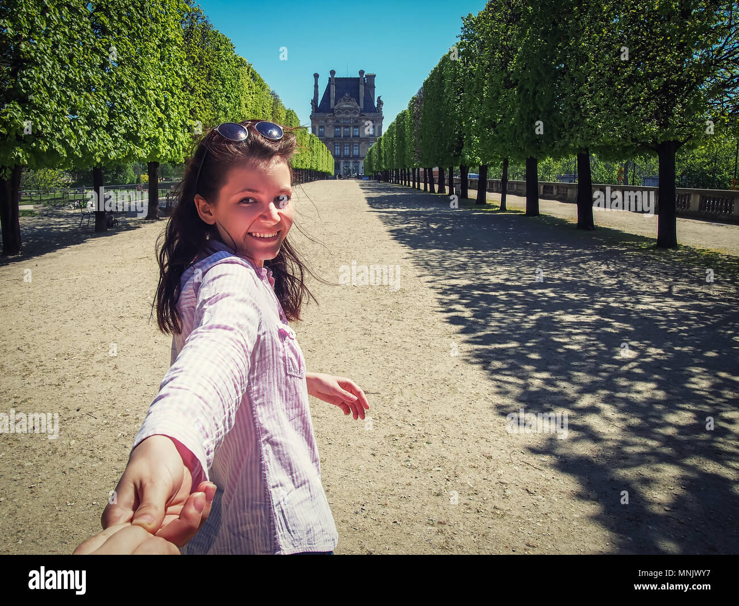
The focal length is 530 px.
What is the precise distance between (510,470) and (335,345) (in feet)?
10.3

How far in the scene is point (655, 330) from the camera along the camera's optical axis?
7.03 meters

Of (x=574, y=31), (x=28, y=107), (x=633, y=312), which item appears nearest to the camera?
(x=633, y=312)

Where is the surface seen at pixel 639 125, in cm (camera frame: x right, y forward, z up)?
(662, 1307, 436)

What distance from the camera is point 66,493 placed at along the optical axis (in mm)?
3545

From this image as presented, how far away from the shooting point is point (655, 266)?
453 inches

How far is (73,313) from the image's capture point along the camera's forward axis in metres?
8.15

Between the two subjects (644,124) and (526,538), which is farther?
(644,124)

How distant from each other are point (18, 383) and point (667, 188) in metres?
14.3

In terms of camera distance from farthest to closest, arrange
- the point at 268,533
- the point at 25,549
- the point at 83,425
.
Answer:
the point at 83,425 → the point at 25,549 → the point at 268,533

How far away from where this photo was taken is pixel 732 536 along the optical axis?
118 inches

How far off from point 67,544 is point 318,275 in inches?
305

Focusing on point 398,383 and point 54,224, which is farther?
point 54,224

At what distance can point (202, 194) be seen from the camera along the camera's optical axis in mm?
1591

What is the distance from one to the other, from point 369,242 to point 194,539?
14273 millimetres

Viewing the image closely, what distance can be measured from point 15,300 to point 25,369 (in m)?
3.86

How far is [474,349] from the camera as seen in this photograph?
6348 millimetres

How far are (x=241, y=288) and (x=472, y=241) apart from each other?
14.7m

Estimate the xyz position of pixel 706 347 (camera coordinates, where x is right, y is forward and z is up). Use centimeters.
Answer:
(402, 636, -54)

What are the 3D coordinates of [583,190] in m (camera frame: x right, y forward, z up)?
(7.04, 17.50, 3.68)

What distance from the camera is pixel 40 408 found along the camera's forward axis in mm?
4836

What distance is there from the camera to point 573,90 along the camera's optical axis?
647 inches

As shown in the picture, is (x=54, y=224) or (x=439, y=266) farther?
(x=54, y=224)
